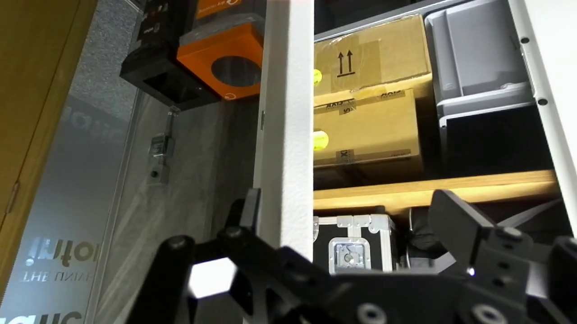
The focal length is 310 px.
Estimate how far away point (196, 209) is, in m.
1.284
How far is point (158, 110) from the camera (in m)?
1.608
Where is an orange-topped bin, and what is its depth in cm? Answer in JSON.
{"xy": [219, 54], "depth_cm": 112.2}
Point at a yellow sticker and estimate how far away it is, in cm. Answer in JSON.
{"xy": [323, 140], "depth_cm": 88.4}
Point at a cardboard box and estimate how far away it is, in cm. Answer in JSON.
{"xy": [365, 136], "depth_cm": 83.7}
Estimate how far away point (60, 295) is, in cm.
125.7
